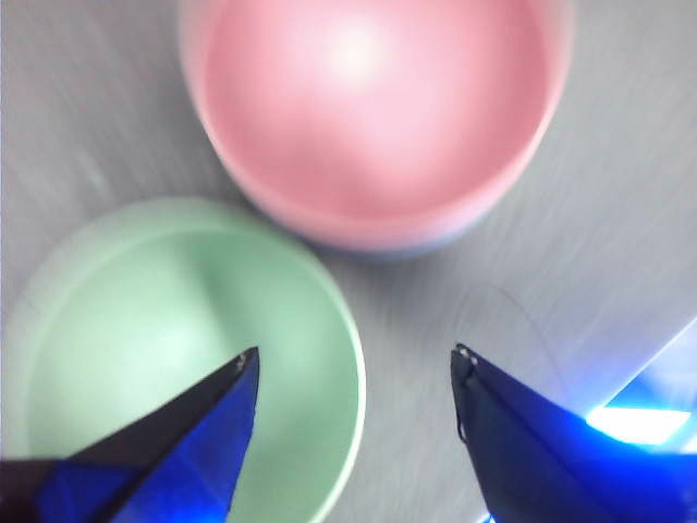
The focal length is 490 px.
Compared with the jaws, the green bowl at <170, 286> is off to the left.
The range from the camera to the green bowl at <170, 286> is 26cm.
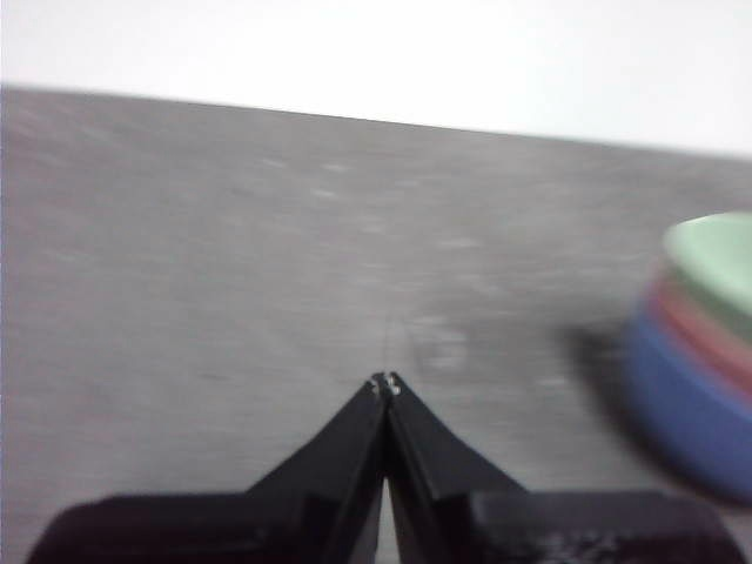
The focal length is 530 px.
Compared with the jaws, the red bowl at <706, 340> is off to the right.
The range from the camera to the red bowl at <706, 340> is 23cm.
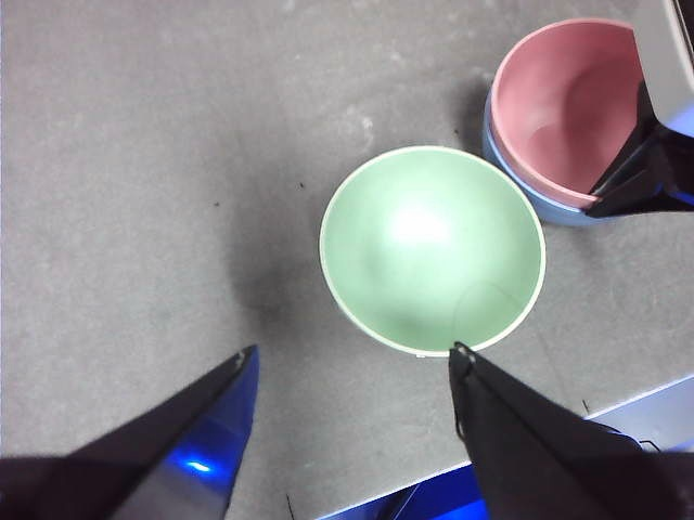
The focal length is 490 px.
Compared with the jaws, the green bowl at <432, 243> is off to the right.
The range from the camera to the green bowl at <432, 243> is 39cm.
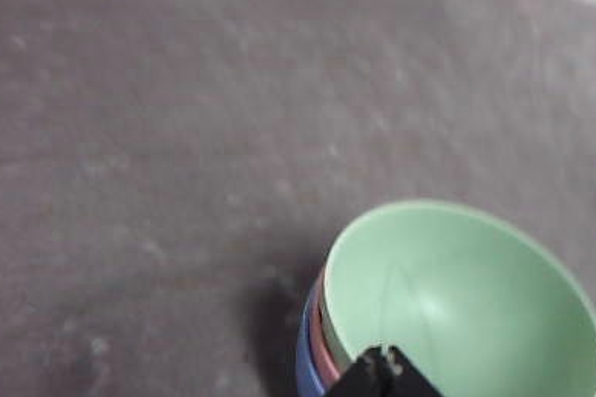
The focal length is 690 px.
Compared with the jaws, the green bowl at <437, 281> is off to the right.
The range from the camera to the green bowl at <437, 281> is 44cm.
